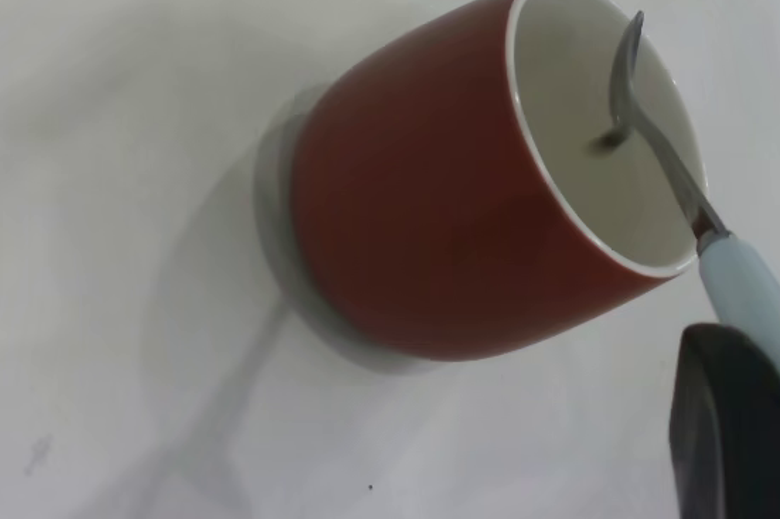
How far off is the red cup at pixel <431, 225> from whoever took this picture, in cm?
I'd estimate 20 centimetres.

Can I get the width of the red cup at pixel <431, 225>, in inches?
Close to 4 inches.

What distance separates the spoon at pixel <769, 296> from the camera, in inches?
5 inches from the camera.

